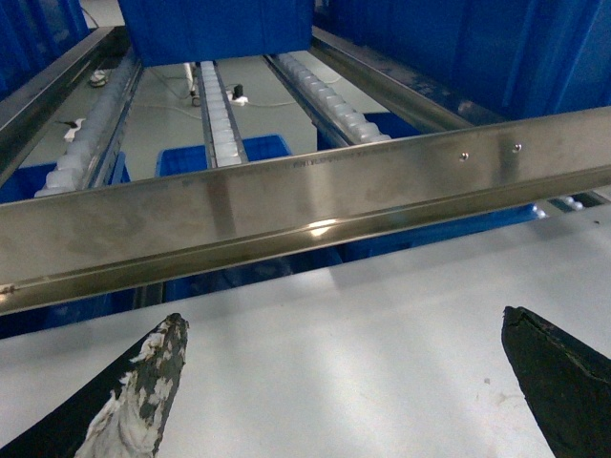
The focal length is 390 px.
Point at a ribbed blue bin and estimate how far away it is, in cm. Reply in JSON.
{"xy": [170, 31], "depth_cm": 65.1}
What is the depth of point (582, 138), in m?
0.371
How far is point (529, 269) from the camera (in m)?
0.448
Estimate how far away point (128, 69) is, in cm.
67.3
